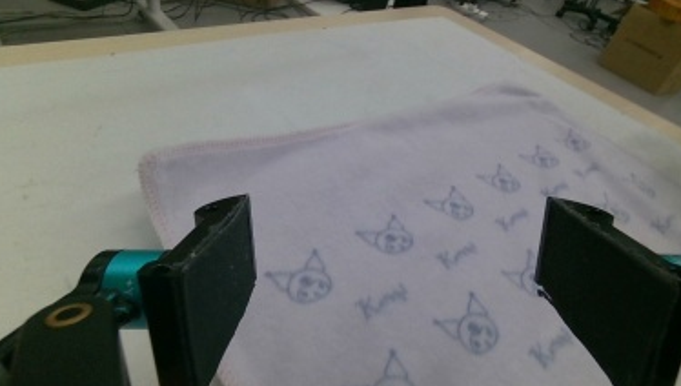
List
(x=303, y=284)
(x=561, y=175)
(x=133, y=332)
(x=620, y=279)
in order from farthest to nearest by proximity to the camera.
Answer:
(x=561, y=175) > (x=303, y=284) > (x=133, y=332) > (x=620, y=279)

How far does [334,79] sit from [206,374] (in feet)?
0.972

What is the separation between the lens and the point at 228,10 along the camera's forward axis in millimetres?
2046

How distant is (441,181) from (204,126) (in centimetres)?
15.8

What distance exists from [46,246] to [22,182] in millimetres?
47

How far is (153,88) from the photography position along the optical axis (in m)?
0.284

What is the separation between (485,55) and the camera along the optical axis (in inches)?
17.36

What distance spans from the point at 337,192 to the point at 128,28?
6.145 feet

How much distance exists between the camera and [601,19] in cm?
296.1

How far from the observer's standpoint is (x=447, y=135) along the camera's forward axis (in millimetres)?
302

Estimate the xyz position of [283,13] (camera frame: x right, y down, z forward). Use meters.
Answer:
(-0.300, -0.942, 2.101)

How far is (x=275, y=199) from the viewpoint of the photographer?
0.222m

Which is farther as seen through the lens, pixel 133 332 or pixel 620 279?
pixel 133 332

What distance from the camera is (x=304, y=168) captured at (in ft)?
0.805

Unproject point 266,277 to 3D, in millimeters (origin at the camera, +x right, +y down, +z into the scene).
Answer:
(-34, 39, 184)

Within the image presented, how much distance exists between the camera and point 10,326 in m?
0.151

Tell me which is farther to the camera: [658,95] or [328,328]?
[658,95]

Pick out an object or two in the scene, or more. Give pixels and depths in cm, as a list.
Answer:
- towel (426, 192): 24.8 cm
